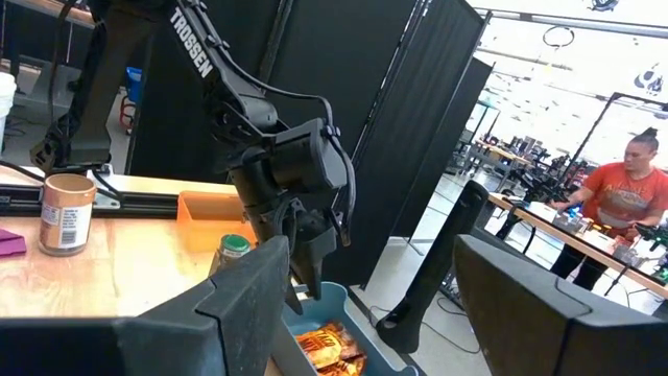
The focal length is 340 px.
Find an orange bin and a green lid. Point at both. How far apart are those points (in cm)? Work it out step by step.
Orange bin: pixel (210, 214), depth ≈ 74.1 cm
Green lid: pixel (235, 243), depth ≈ 50.7 cm
Offset in the image plane ≈ 12.8 cm
Depth offset = 74.1 − 50.7 = 23.4 cm
Total distance = √(offset in the image plane² + depth offset²) = √(12.8² + 23.4²) = 26.7 cm
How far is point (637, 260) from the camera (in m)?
2.04
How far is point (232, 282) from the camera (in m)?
0.07
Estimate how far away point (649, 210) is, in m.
2.14
